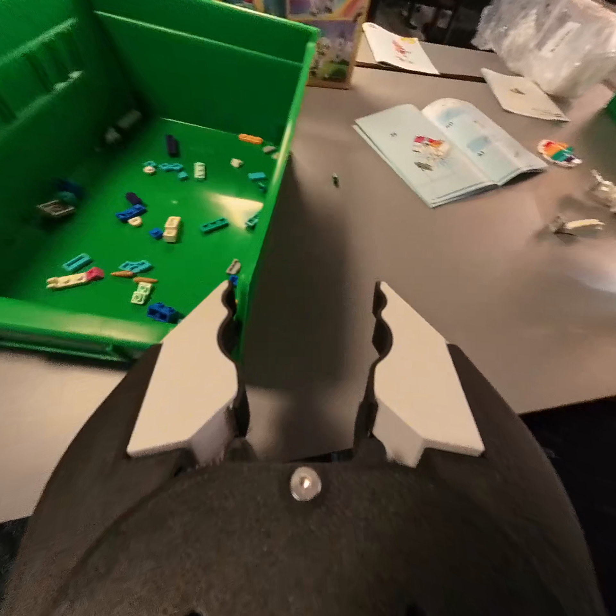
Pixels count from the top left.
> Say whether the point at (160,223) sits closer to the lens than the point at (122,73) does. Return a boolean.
True
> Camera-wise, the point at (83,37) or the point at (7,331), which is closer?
The point at (7,331)
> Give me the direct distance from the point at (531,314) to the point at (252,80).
356 mm
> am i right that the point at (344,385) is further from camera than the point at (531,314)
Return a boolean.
False
